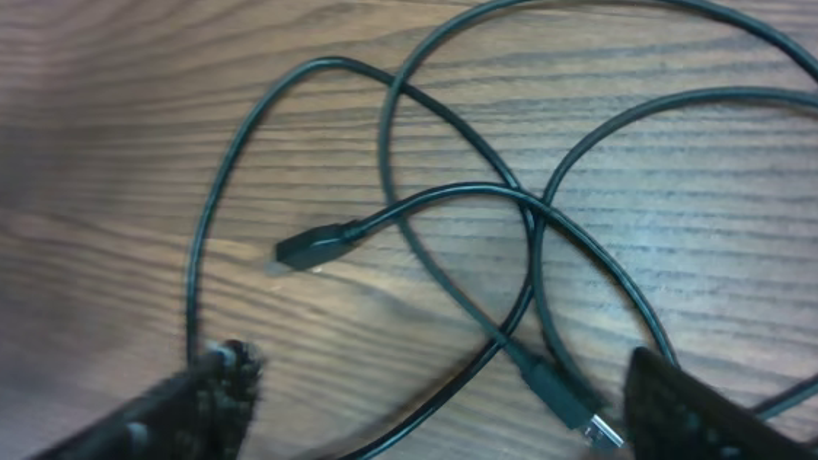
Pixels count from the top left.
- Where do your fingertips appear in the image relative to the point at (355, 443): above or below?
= above
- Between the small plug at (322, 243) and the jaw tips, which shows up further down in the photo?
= the jaw tips
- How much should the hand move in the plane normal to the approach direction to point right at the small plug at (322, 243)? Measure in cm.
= 4.9 left, then 2.4 down
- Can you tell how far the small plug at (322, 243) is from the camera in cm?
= 18.8
